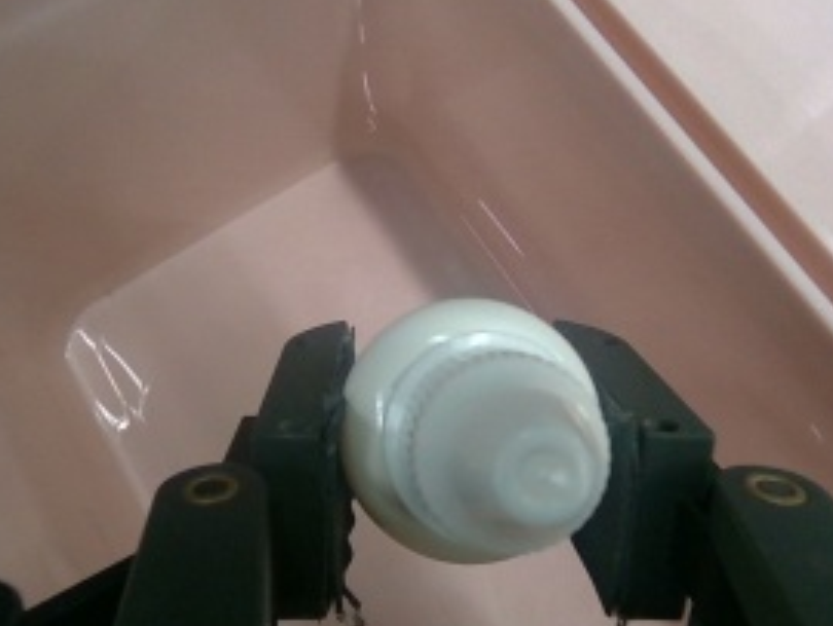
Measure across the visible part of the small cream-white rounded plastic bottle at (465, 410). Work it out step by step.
Actual size ~ 3.2 cm
Endpoints: (438, 303), (502, 557)
Size in pixels = sqrt((502 - 438)**2 + (557 - 303)**2) = 262 px
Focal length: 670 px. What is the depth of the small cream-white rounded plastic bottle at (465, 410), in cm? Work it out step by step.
Distance = focal length * actual size / size in pixels = 670 * 3.2 / 262 = 8.2 cm
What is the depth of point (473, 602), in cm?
21.6
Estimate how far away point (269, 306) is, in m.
0.24
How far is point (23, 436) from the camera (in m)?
0.19
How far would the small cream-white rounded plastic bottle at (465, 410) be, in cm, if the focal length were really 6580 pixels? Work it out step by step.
Distance = focal length * actual size / size in pixels = 6580 * 3.2 / 262 = 80.4 cm
